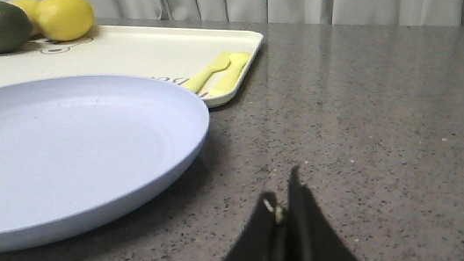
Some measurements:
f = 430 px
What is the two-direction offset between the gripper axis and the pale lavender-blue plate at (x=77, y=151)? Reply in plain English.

Shift 15.6cm left and 7.9cm down.

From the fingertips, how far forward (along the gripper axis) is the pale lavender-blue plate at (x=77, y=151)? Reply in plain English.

19.9cm.

